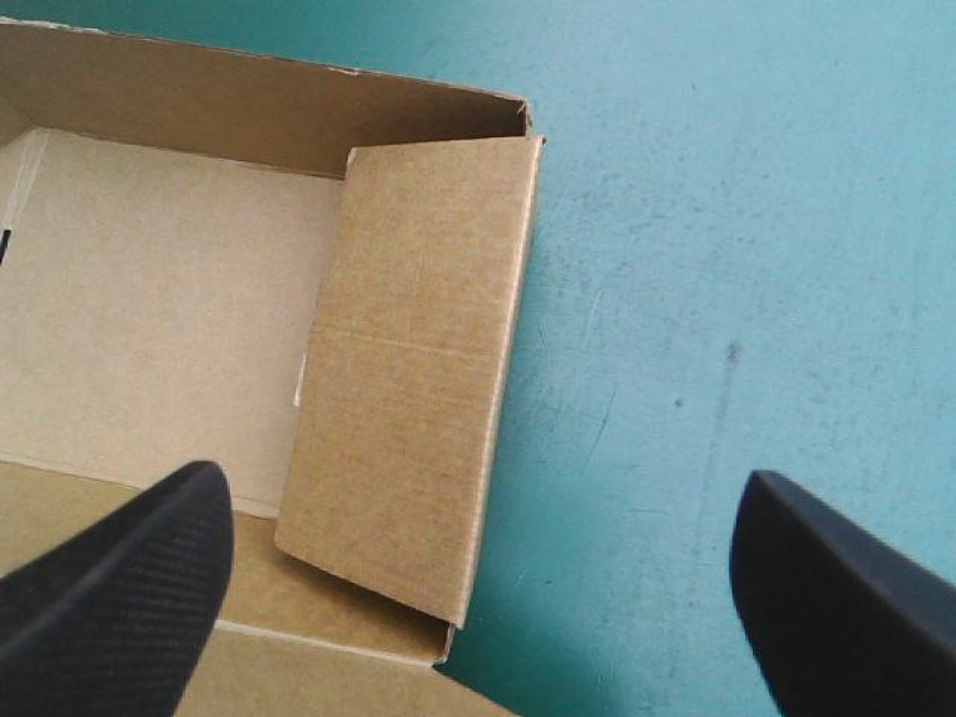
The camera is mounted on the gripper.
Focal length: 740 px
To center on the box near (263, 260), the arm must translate left.
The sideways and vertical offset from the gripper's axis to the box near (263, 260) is 0.115 m left and 0.034 m down.
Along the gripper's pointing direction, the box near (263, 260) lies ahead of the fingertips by 0.275 m.
